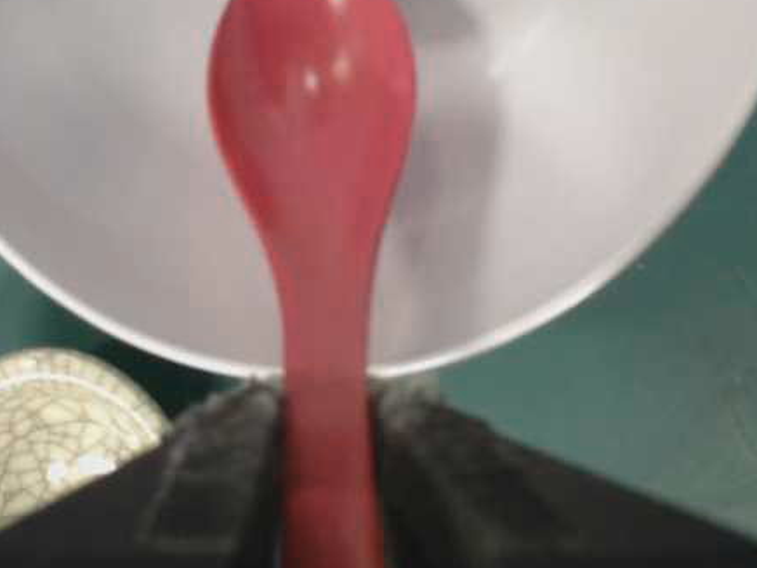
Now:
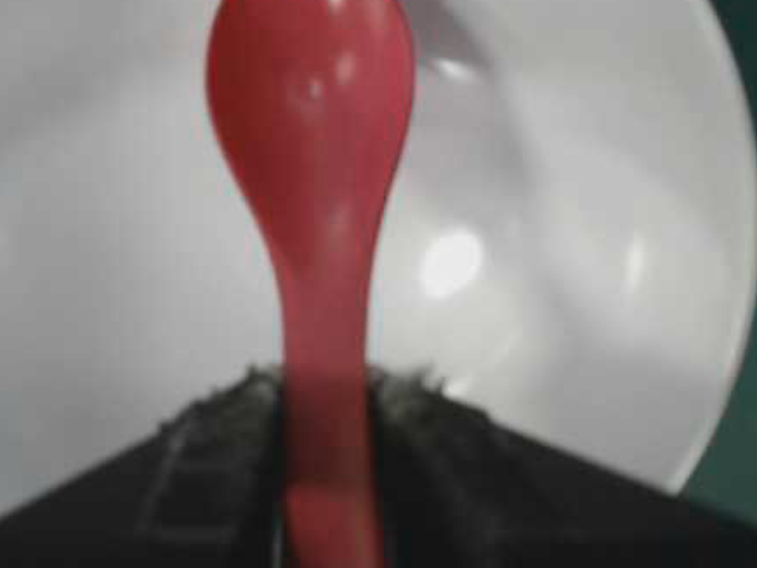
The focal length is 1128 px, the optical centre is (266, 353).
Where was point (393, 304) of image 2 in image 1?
out of view
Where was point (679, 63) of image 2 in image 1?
out of view
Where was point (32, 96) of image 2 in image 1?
out of view
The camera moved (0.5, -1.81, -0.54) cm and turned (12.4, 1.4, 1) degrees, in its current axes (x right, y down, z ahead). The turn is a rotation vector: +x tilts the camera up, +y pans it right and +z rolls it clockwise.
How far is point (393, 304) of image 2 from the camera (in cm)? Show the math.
Same point in image 1: out of view, so can't triangulate
Depth ≈ 22.3 cm
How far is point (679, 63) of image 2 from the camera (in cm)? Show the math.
Same point in image 1: out of view, so can't triangulate
Depth ≈ 16.3 cm
